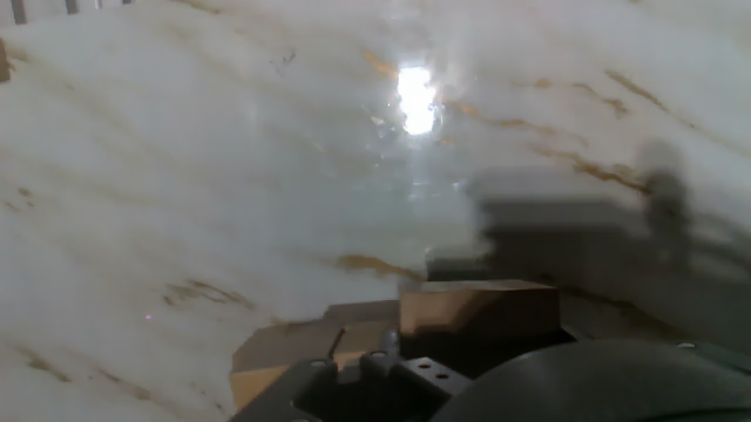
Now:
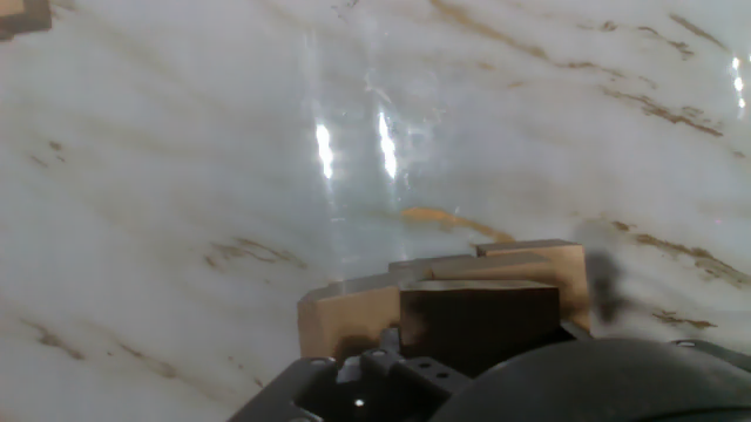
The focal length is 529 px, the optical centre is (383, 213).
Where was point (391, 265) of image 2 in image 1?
[330, 307]
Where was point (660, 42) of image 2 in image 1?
[593, 99]
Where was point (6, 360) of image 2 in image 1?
[4, 378]
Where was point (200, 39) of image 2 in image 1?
[149, 95]
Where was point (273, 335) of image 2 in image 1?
[227, 367]
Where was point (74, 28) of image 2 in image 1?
[36, 85]
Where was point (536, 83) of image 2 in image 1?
[468, 140]
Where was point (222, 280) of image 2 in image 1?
[180, 318]
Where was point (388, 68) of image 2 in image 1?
[326, 124]
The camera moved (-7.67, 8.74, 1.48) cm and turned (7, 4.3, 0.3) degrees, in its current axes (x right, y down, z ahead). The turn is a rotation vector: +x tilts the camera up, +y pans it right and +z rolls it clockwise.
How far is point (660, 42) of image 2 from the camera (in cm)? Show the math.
In image 1: (593, 99)
Lens distortion: small
Corrected for the turn = (593, 99) rotated by (-7, -4.3, -0.3) degrees = (545, 166)
Disparity in y = 166 − 42 = 124 px
Pixels from centre = 166 − 213 = -47 px
Depth = (focal length × move down − pixels from centre × move ahead) / disparity = (529 × 8.74 − (-47) × 1.48) / 124 = (4623.46 − (-69.56)) / 124 = 4693.02 / 124 = 37.8 cm
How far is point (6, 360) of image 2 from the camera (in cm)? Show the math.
In image 1: (4, 378)
Lens distortion: small
Corrected for the turn = (4, 378) rotated by (-7, -4.3, -0.3) degrees = (-80, 467)
Disparity in y = 467 − 360 = 107 px
Pixels from centre = 467 − 213 = 254 px
Depth = (focal length × move down − pixels from centre × move ahead) / disparity = (529 × 8.74 − 254 × 1.48) / 107 = (4623.46 − 375.92) / 107 = 4247.54 / 107 = 39.7 cm
